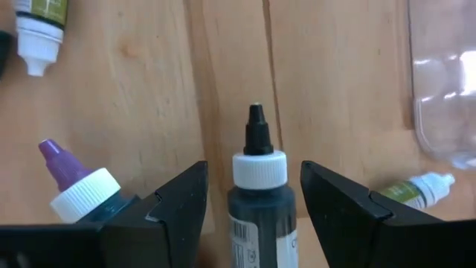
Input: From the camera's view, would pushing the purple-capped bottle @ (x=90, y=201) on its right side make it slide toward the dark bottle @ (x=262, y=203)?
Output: no
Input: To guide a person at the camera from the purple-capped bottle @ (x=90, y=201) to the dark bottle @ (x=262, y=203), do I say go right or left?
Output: right
